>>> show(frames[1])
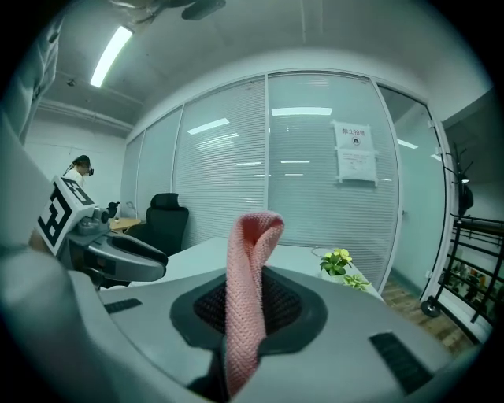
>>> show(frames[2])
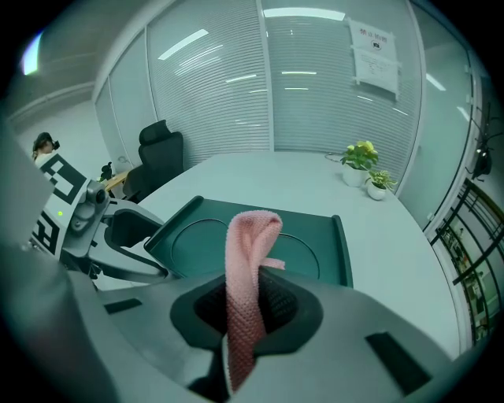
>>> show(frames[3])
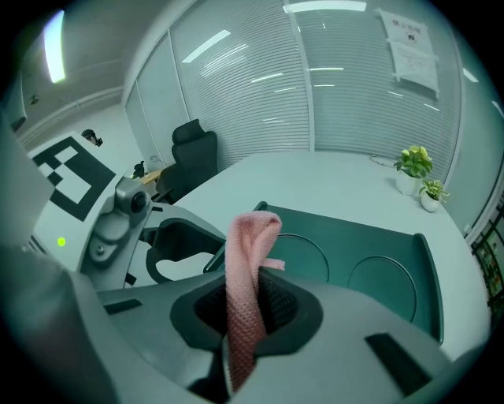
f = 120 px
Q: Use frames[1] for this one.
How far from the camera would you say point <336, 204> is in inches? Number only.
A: 28.7
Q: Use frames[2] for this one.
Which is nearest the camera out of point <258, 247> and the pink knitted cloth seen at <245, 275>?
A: pink knitted cloth seen at <245, 275>
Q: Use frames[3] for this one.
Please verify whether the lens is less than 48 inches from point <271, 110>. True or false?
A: True.
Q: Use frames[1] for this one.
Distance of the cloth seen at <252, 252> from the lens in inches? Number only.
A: 3.8
